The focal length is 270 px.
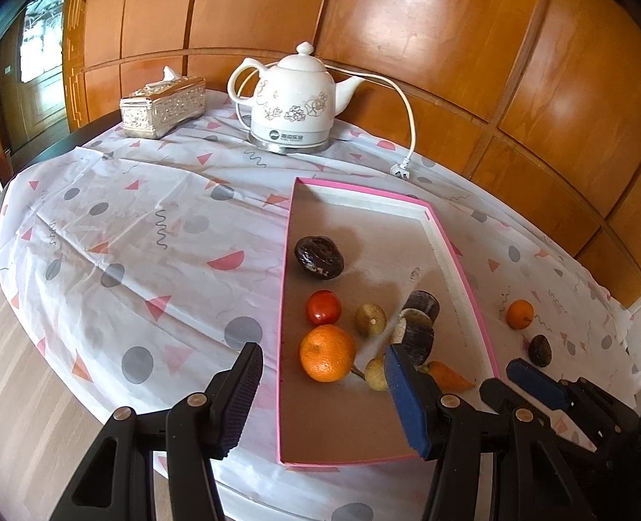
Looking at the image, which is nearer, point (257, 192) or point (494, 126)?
point (257, 192)

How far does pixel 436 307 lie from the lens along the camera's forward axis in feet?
0.71

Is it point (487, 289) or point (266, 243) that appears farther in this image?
point (487, 289)

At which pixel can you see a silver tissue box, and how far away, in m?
(163, 105), 0.384 m

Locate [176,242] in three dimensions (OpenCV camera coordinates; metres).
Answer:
(-0.151, -0.020, 0.250)

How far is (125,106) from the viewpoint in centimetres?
36.2

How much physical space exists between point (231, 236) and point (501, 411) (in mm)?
280

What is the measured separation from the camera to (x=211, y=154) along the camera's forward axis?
1.239 ft

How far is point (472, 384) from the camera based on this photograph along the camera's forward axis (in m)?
0.20

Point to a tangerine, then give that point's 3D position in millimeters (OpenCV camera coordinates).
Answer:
(327, 353), at (4, 60, 166)

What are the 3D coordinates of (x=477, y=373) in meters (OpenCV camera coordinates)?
(0.149, 0.105, 0.203)

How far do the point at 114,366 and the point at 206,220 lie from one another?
0.604ft

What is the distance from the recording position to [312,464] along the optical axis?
4.72 inches

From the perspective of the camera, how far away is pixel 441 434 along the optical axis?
0.06m

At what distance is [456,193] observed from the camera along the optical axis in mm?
455

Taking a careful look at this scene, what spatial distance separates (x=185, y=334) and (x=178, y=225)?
13.8 cm

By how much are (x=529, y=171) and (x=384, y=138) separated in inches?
12.60

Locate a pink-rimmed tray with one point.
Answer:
(288, 279)

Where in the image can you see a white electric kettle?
(292,105)

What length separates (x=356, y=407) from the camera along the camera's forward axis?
0.17 metres

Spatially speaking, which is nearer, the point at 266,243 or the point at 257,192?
the point at 266,243
